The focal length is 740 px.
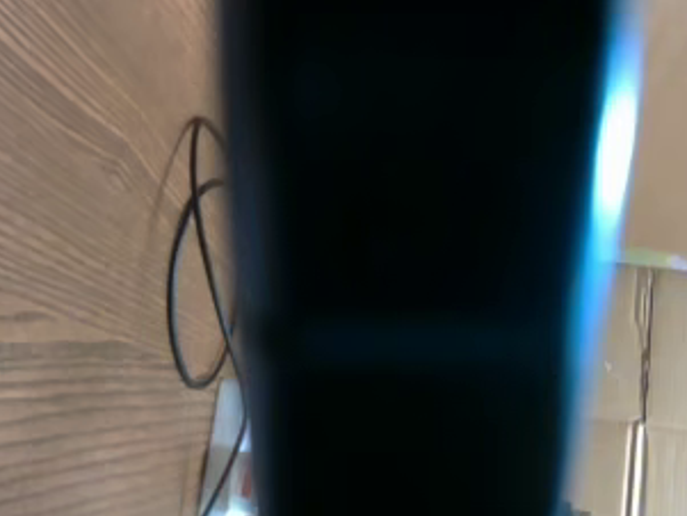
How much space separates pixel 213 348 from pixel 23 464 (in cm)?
24.2

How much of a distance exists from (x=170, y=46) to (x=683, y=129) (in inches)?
17.24

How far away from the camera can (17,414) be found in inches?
13.05

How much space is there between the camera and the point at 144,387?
462 mm

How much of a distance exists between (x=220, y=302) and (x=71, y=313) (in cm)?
21.9

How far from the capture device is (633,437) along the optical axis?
3.067 feet

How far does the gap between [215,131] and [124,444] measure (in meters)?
0.224

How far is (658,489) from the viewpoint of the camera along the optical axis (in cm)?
91.5

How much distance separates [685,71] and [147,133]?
397 mm

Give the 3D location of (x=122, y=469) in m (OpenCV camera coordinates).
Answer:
(-0.129, 0.124, 0.440)

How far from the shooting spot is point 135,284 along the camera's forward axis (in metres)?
0.437

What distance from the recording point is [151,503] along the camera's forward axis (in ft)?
1.616

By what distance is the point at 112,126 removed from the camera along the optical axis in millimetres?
391

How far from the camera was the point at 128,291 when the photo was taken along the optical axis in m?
0.428

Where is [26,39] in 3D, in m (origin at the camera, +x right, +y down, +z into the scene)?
(-0.128, -0.089, 0.314)

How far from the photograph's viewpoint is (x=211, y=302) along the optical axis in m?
0.562

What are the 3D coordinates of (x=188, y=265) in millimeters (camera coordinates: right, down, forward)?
(-104, 6, 514)
